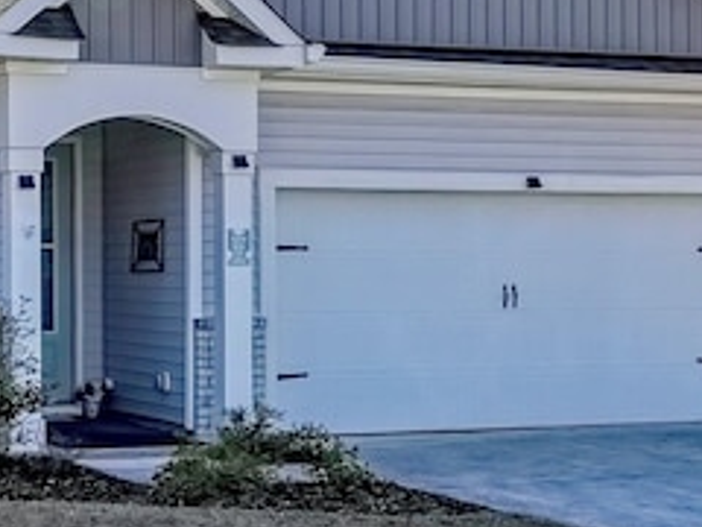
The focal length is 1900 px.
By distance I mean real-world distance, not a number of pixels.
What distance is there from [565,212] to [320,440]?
450cm

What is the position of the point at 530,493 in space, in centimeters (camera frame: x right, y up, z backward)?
(115, -148, -1271)

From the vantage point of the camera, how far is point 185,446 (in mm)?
13200

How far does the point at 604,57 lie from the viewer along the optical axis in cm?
1650

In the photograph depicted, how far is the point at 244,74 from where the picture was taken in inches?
567

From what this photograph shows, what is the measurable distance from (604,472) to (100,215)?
5203mm

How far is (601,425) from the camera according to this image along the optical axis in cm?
1662

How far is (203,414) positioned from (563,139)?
4.05 meters

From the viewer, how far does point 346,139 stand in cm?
1542

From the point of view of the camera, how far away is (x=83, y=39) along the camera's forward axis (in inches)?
540

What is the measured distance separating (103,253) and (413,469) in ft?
13.6

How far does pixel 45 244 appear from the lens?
53.9ft

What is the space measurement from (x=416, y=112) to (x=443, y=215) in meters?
0.90

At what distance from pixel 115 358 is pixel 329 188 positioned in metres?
2.53

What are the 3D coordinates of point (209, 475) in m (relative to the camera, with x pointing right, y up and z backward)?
(-0.89, -1.33, -11.98)

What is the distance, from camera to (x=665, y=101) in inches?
663

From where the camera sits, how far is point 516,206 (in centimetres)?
1631

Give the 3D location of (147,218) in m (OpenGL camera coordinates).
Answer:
(-1.67, 0.37, -15.67)
